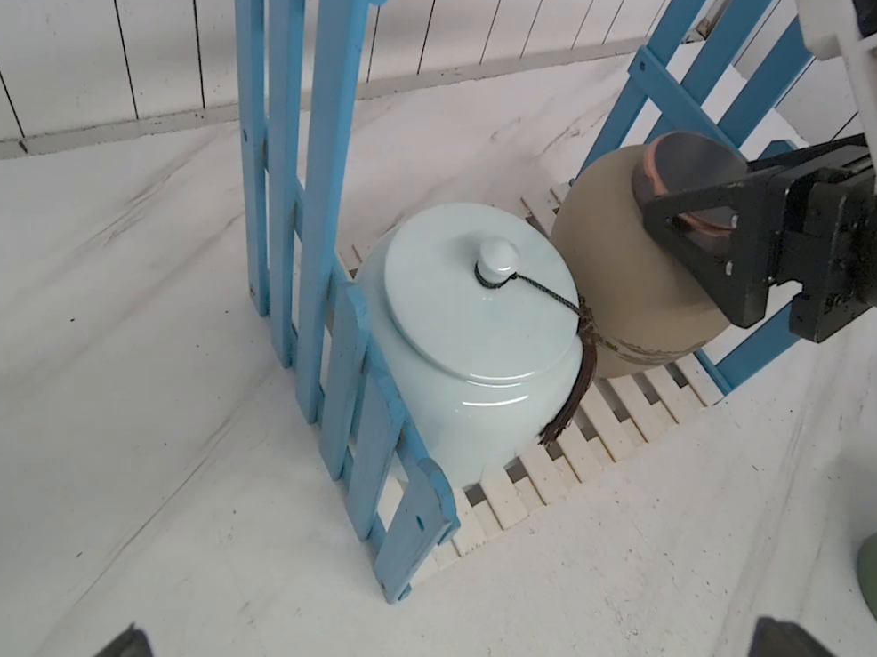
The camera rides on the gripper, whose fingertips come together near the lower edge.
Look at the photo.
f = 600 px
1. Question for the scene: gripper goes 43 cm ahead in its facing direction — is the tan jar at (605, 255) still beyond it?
no
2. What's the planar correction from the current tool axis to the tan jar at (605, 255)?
9.2 cm right / 3.8 cm down
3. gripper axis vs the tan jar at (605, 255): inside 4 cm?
no
